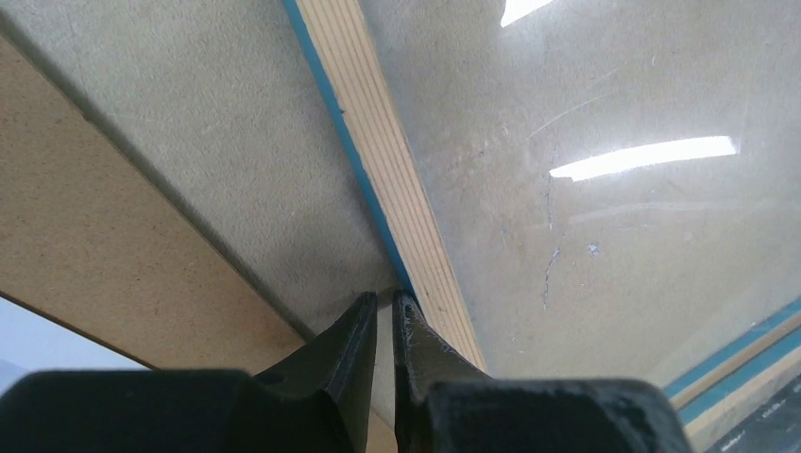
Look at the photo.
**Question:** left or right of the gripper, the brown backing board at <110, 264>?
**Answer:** left

